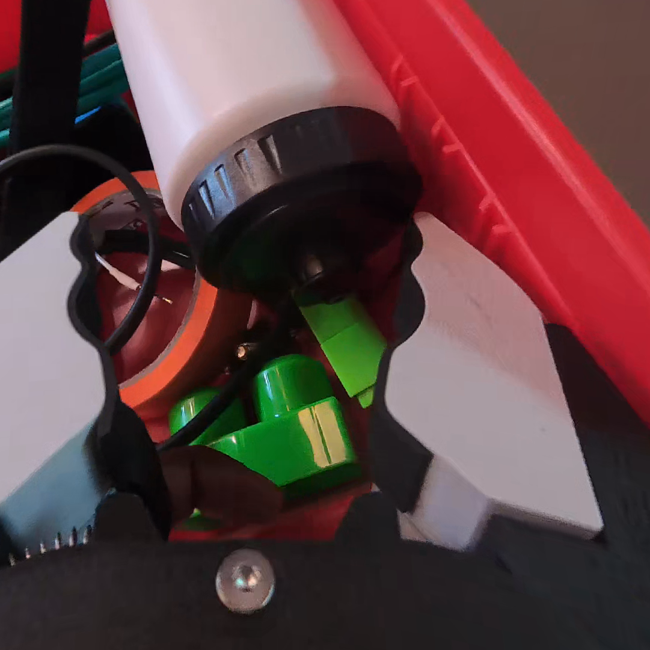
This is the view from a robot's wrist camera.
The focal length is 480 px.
i need the depth for pixel (144, 82)
(Unit: centimeters) Leave out the unit.
=> 12.0
What's the distance between pixel (321, 583) and pixel (257, 153), in centimeters? Leave out the unit.
=> 8.2
Quick one: pixel (257, 153) nearer the lens than pixel (89, 407)?
=> no
Which is farther out, pixel (618, 435) or pixel (321, 583)?
=> pixel (618, 435)
Please verify whether the lens is less than 7.8 cm from pixel (108, 98).
=> no
